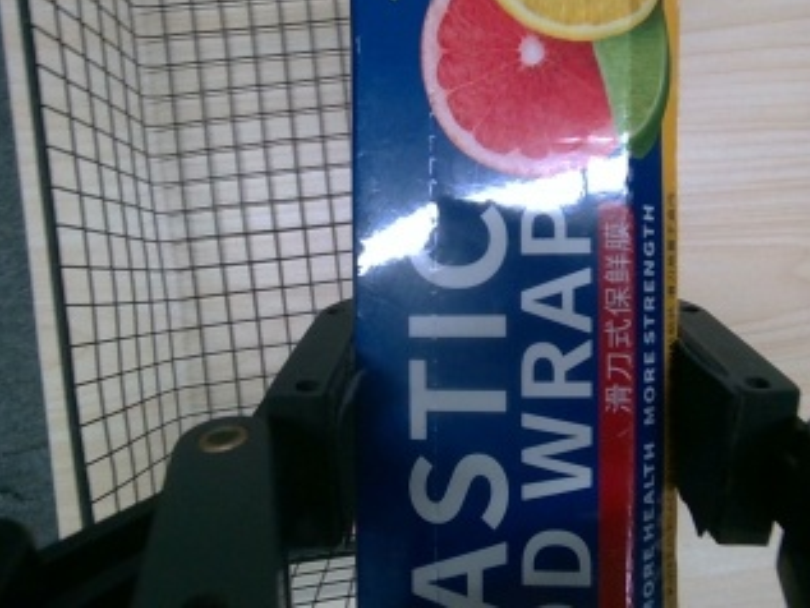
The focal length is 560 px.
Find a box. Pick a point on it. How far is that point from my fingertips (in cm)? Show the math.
Where the fingertips would meet: at (502, 338), depth ≈ 11.4 cm
Box: at (517, 90), depth ≈ 7.9 cm
Ahead = object depth − fingertip depth = 7.9 − 11.4 = -3.5 cm
Right of the fingertips ≈ -0.1 cm
Down from the fingertips ≈ -3.8 cm
Straight-line distance = √(ahead² + right² + down²) = √((-3.5)² + (-0.1)² + (-3.8)²) = 5.2 cm
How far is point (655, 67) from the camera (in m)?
0.078
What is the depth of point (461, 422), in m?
0.079
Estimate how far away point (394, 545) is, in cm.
8.0
